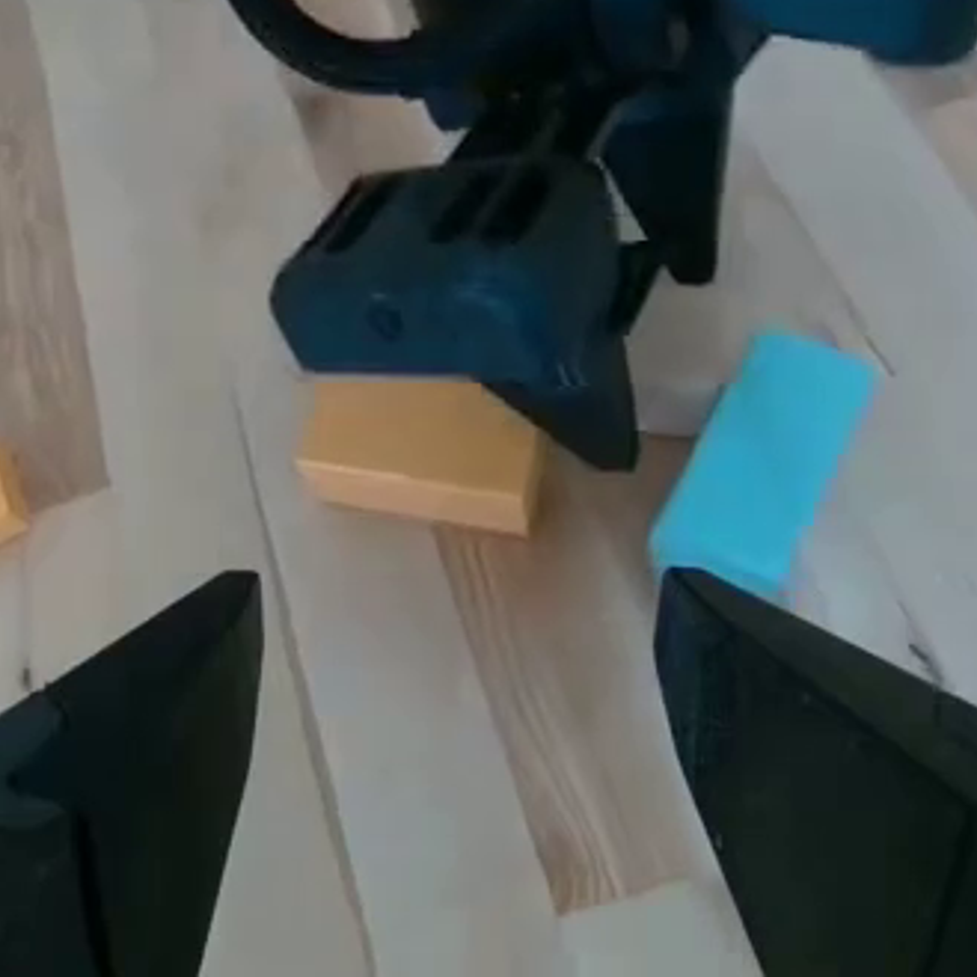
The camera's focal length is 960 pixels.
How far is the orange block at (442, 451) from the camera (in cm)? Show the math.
Actual span ~ 6.4 cm
Edge pixels: (300, 427), (543, 469)
Span in pixels = sqrt((543 - 300)**2 + (469 - 427)**2) = 247 px
Distance from the camera = focal length * actual span / span in pixels = 960 * 6.4 / 247 = 24.9 cm
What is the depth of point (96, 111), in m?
0.358
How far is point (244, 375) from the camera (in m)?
0.296
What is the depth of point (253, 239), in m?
0.318
